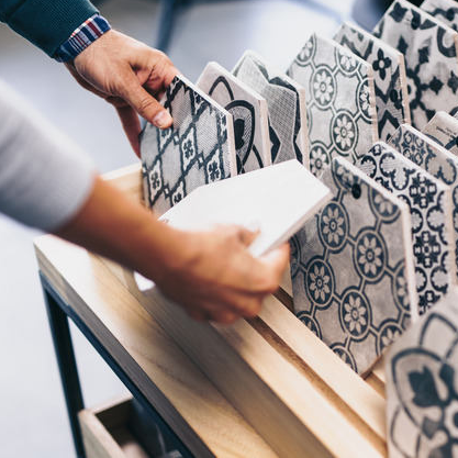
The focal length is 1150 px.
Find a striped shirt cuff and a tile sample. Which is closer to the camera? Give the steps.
Striped shirt cuff: at (82, 37), depth: about 124.1 cm
Tile sample: at (354, 267), depth: about 105.8 cm
Comparison: 105.8 < 124.1
Closer to the camera: tile sample
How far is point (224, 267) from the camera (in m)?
0.965
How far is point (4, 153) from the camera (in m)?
0.865
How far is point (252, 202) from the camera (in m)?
1.049
